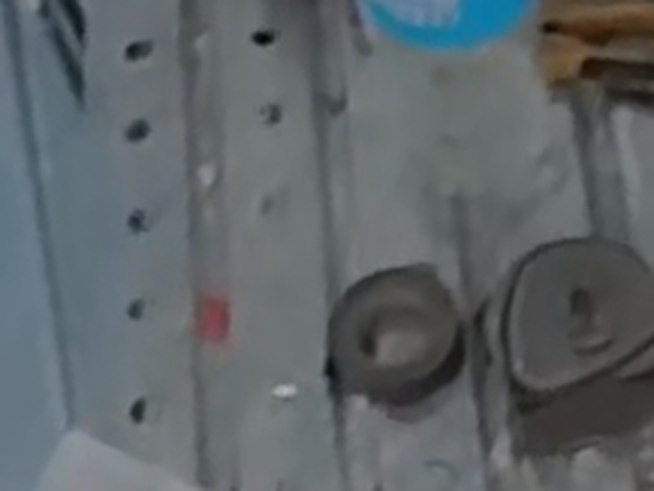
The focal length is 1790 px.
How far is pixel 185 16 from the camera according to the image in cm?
97.8

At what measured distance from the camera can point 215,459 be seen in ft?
2.682

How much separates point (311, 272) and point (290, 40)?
0.139m

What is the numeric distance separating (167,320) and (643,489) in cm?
24.2

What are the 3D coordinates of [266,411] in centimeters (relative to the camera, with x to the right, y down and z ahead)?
(-2.8, 7.6, 83.1)

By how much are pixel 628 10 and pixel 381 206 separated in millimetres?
158

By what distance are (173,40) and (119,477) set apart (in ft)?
0.853

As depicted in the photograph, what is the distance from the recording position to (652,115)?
87.9cm

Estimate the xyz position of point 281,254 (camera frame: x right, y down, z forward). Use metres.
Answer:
(-0.022, 0.005, 0.896)

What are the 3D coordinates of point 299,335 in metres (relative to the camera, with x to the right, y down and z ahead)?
(-0.013, 0.043, 0.867)

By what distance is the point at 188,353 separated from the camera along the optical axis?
2.790 ft

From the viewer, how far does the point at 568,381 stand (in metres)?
0.777

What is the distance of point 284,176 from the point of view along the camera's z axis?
911 mm

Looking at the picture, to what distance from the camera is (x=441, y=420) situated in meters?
0.821

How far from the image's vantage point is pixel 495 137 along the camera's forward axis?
85.5cm

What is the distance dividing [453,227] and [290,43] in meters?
0.153

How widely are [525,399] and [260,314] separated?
15.7cm

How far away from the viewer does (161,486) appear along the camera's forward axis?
80.8cm
